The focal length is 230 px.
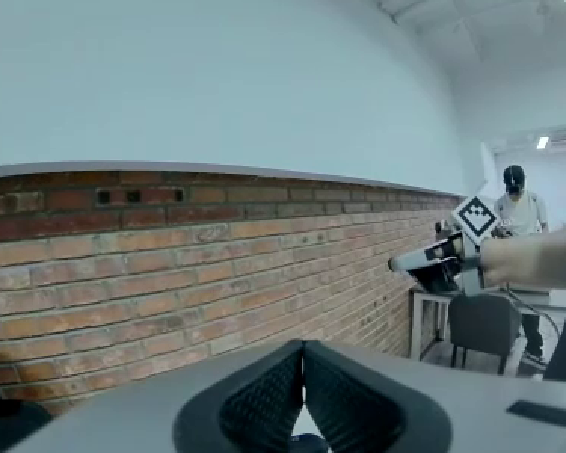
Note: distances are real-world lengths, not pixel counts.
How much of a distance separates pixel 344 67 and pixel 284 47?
336 mm

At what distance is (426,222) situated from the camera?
64.72 inches

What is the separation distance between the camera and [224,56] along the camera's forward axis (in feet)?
1.771

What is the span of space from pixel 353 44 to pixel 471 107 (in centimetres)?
237.1

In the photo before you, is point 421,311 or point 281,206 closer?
point 281,206

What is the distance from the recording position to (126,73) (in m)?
0.401

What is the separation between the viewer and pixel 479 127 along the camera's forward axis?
2092mm

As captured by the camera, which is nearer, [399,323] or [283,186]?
[283,186]

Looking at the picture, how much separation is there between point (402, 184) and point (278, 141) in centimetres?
80.2

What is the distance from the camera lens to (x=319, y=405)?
89mm

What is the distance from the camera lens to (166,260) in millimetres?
586

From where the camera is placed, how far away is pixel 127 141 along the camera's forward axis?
16.34 inches

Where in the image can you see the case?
(304, 447)

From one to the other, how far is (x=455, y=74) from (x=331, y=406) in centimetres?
367.8

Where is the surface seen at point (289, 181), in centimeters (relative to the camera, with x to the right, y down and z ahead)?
(2.2, -16.7, 84.0)

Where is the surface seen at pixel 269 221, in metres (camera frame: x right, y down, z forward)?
(-0.047, -0.018, 0.787)

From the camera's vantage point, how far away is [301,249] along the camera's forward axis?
2.843 feet

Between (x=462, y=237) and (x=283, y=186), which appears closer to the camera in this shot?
(x=462, y=237)
